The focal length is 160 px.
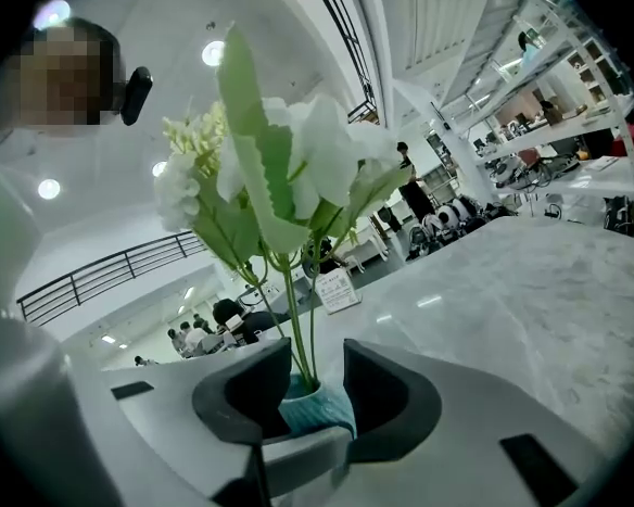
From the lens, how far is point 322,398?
94 mm

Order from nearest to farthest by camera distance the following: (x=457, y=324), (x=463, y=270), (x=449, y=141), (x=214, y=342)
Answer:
(x=457, y=324) < (x=463, y=270) < (x=449, y=141) < (x=214, y=342)

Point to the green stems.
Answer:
(298,329)

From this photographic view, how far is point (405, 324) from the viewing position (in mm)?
254

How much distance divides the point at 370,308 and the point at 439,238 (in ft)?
6.960

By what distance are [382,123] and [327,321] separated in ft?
15.929

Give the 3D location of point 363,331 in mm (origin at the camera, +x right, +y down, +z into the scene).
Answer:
(96, 161, 313)

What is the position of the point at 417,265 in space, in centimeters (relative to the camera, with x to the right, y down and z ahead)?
(28.3, 3.2, 42.1)

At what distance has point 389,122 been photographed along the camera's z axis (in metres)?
3.164

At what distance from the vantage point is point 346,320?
0.396 m

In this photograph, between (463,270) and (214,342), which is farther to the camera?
(214,342)

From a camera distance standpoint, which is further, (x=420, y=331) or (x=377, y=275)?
(x=377, y=275)

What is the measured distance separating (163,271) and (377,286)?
4944 millimetres

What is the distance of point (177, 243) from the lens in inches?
151.77

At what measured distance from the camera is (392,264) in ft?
8.374

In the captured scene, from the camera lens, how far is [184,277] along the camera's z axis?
3616mm

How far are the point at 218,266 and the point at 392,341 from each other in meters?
5.201

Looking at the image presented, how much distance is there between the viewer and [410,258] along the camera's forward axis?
6.820ft
